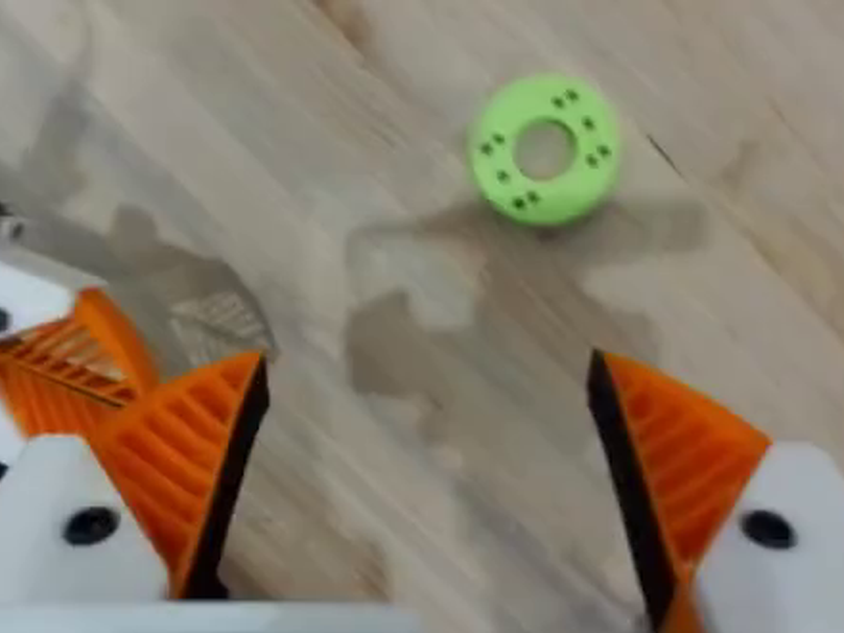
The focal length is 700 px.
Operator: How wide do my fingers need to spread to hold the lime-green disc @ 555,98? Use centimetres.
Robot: 8.8 centimetres
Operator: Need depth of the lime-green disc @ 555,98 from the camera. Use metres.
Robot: 0.411 metres
